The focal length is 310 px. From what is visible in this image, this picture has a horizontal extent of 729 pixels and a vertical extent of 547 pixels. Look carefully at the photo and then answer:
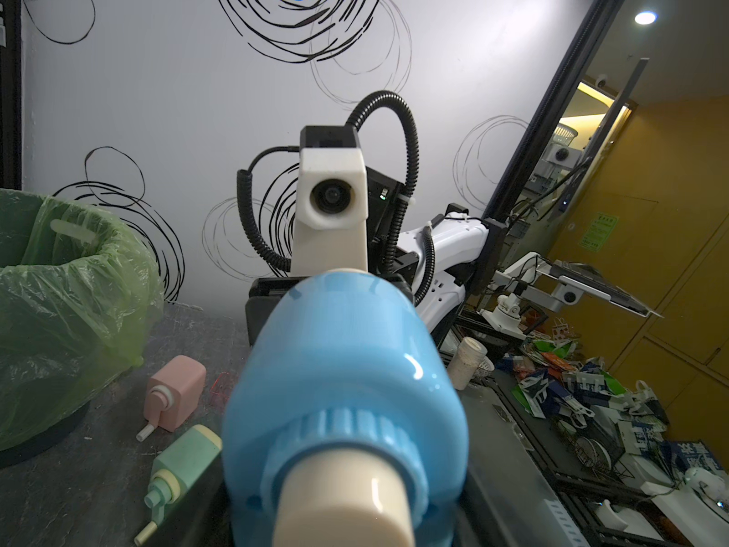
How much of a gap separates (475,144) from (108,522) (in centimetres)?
84.3

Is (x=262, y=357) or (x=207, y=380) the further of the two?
(x=207, y=380)

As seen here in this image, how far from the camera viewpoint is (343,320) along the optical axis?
7.5 centimetres

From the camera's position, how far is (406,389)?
0.211ft

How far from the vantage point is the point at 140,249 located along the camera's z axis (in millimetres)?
351

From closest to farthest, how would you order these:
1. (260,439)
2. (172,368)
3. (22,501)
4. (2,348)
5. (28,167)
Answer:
(260,439), (2,348), (22,501), (172,368), (28,167)

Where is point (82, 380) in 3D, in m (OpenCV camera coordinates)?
(-0.287, 0.102, 0.285)

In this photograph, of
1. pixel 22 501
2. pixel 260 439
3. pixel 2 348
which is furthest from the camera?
pixel 22 501

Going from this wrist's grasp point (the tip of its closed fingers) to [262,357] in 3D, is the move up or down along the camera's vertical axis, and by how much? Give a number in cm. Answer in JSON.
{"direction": "up", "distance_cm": 3.3}

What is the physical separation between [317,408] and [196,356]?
0.609 metres

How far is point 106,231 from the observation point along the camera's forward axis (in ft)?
1.173

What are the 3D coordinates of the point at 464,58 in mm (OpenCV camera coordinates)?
(199, -409, 644)

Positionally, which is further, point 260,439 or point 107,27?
point 107,27

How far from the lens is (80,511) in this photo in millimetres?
307

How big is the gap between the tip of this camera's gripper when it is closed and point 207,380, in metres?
0.529

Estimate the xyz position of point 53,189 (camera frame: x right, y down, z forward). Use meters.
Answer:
(-0.674, -0.169, 0.606)

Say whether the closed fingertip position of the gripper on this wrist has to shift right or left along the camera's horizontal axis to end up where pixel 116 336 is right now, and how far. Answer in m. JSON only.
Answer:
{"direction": "left", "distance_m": 0.256}

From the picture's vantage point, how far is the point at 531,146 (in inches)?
27.69

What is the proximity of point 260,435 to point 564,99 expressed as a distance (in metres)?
0.843

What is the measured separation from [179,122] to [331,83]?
0.320 metres

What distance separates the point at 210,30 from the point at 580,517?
1.131 m

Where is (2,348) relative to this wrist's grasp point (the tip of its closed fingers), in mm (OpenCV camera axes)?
(-291, 6, 131)

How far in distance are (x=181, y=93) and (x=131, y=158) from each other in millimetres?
170

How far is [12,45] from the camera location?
506mm

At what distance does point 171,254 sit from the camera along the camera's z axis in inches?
27.10

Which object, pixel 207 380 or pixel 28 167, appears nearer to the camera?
pixel 207 380

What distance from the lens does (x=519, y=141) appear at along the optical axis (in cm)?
71.8
